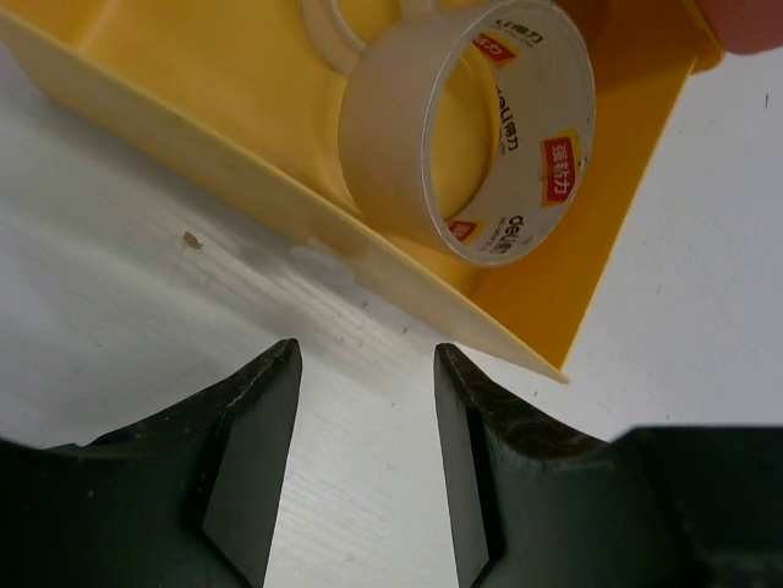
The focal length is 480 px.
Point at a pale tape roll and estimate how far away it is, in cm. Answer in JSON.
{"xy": [529, 39], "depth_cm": 16.6}
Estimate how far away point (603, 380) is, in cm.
28.2
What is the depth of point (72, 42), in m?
0.141
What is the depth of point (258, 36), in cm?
16.7
